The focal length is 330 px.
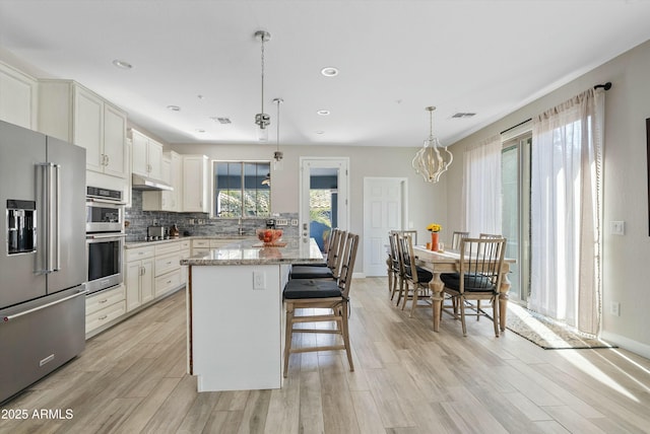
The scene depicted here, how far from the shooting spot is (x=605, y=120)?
309cm

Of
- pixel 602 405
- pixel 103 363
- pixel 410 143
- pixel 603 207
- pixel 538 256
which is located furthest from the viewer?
pixel 410 143

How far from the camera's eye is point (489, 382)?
90.3 inches

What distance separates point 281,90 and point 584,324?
13.0 feet

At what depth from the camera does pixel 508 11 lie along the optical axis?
2.29 m

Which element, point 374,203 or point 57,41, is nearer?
point 57,41

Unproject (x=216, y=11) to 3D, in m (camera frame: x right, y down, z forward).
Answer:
(-0.76, -1.45, 2.30)

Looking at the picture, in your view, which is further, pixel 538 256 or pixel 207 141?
pixel 207 141

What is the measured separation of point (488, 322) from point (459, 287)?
783 millimetres

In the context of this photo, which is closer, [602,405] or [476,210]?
[602,405]

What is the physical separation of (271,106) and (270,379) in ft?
10.6

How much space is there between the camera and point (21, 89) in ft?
8.84

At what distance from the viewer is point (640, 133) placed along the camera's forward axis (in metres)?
2.77

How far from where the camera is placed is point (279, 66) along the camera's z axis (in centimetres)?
313

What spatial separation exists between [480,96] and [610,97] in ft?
4.05

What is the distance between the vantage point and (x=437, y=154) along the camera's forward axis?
4.26 m

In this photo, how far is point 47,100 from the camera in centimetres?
291

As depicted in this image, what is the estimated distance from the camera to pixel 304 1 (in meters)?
2.19

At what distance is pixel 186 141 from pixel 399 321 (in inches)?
195

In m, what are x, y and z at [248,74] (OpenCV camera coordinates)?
(-0.78, -1.44, 3.30)

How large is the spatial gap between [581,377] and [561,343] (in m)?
0.72

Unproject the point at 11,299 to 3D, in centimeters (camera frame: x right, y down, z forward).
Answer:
(-199, 53, 207)

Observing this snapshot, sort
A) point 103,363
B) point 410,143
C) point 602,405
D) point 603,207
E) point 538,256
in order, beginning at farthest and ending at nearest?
point 410,143
point 538,256
point 603,207
point 103,363
point 602,405
